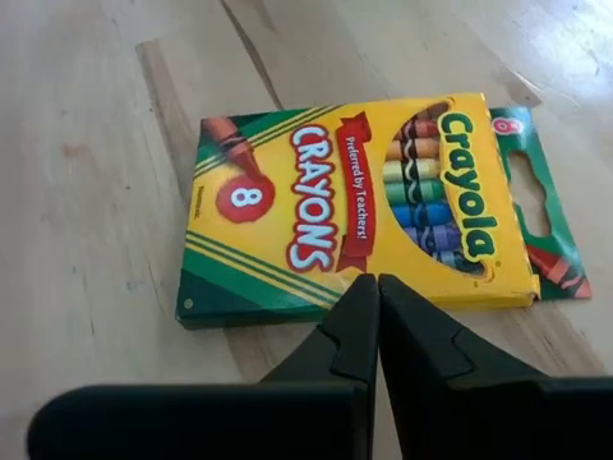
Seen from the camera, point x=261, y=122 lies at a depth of 0.14 m.
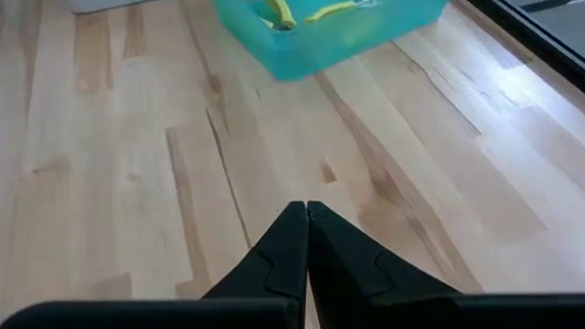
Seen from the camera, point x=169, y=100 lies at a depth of 0.39 m.
